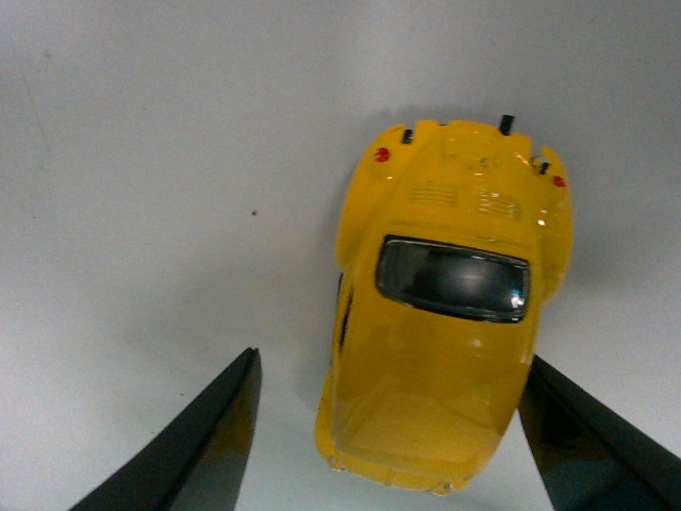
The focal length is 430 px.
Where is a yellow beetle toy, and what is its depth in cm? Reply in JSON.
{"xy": [447, 320], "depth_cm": 7.3}
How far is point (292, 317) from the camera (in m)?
0.125
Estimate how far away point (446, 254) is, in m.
0.073
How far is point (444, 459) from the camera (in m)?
0.085
